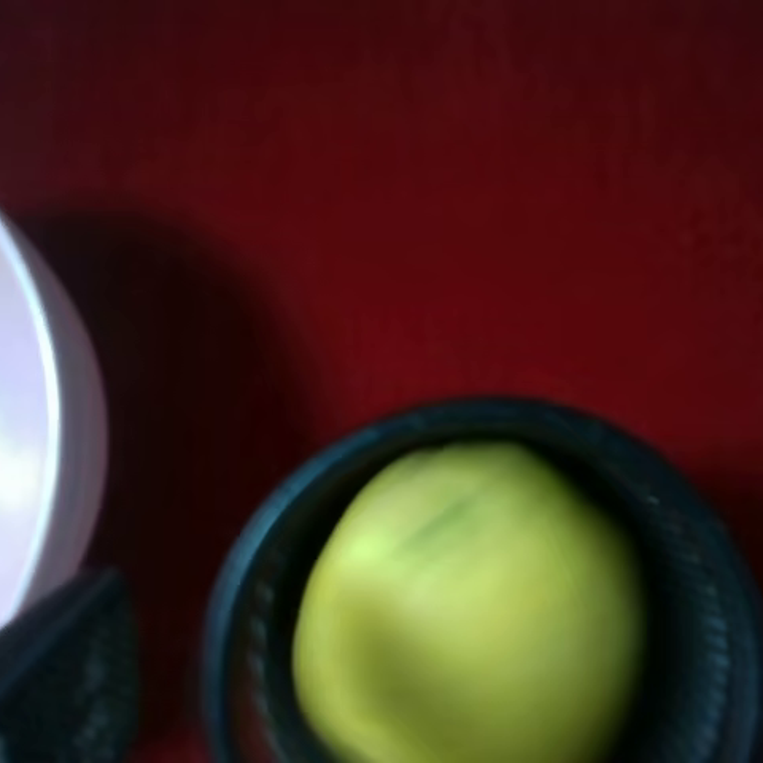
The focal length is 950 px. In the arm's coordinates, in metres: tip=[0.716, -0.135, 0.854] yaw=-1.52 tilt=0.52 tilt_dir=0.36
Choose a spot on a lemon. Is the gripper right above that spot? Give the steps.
Lemon: at (469, 622)
Spot straight below the gripper: (504, 602)
Gap right in the image ≈ -0.005 m
Gap up in the image ≈ -0.003 m
Image right, in the arm's axes = (cos(yaw), sin(yaw)) = (cos(-1.52), sin(-1.52)) = (0.051, -0.999)
Image up, in the arm's axes = (-sin(yaw), cos(yaw)) = (0.999, 0.051)
Move = gap right * image right + gap up * image up = -0.005 * (0.051, -0.999) + (-0.003) * (0.999, 0.051) = (-0.003, 0.005) m
Goal = tip + move = (0.716, -0.135) + (-0.003, 0.005) = (0.713, -0.130) m
Distance to move = sqrt((-0.003)^2 + 0.005^2) = 0.006 m
Lined up (within 0.02 m)? 0.006 < 0.02, so yes
